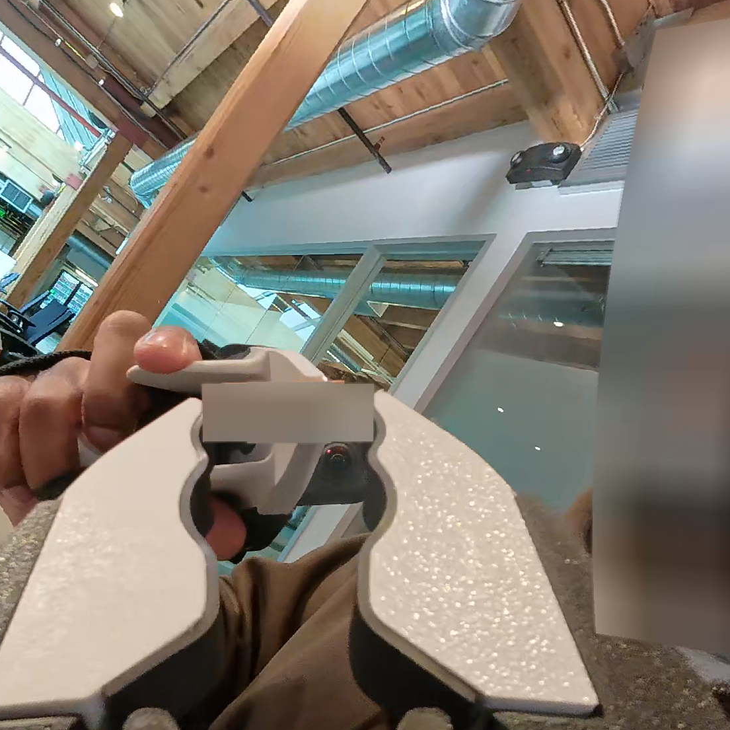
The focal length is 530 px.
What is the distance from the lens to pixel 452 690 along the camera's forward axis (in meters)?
0.061

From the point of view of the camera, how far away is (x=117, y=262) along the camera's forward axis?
1.635 m

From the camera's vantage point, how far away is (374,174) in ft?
13.583

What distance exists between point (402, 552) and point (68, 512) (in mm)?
56

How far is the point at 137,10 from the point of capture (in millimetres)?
4799

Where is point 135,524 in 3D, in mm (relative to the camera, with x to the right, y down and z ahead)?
(-38, 26, 80)

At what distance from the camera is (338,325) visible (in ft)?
11.278

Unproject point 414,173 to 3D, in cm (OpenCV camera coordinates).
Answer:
(26.0, -117.5, 373.0)

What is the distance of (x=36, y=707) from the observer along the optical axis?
51 mm

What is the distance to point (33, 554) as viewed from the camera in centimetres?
7.1

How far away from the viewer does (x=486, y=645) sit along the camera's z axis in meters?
0.066

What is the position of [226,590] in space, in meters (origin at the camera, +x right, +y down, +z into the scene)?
(-0.115, 0.187, 0.401)

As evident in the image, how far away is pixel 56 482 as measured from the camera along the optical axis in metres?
0.184
